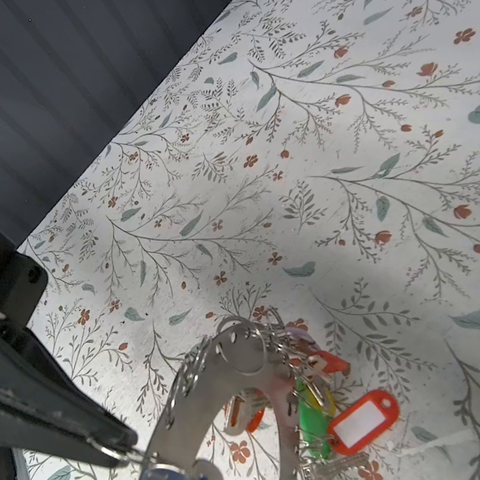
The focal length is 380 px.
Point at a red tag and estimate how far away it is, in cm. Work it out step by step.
Pixel: (370, 417)
Edges: (331, 446), (394, 399)
Span in pixels = √((394 - 331)² + (446 - 399)²) = 79 px
True span ≈ 4.5 cm
Depth = focal length × true span / span in pixels = 380 × 4.5 / 79 = 21.6 cm
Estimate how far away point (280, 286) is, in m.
0.322
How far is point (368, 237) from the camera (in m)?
0.300
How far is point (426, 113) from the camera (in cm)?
32.5
